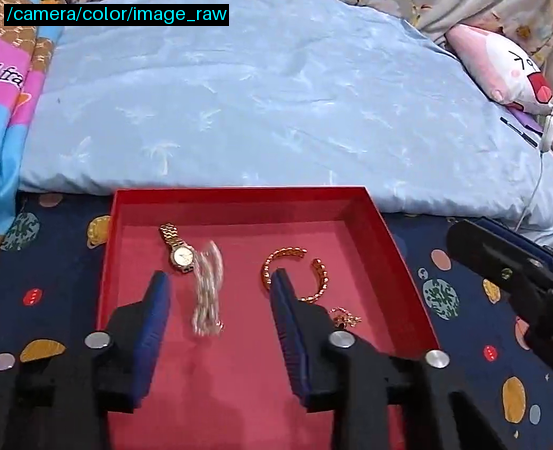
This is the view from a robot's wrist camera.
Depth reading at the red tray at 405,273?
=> Roughly 0.264m.
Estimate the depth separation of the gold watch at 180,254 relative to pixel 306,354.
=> By about 0.187m.
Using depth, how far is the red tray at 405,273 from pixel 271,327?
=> Roughly 0.121m in a straight line.
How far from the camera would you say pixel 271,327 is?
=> Approximately 0.257m.
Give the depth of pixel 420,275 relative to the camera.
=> About 0.330m.
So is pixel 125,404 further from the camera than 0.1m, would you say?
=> No.
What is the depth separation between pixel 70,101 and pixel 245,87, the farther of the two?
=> Pixel 245,87 is farther by 0.106m.
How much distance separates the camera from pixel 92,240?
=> Around 0.266m.
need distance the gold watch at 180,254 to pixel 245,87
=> approx 0.272m
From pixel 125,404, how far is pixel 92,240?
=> I'd say 0.245m.
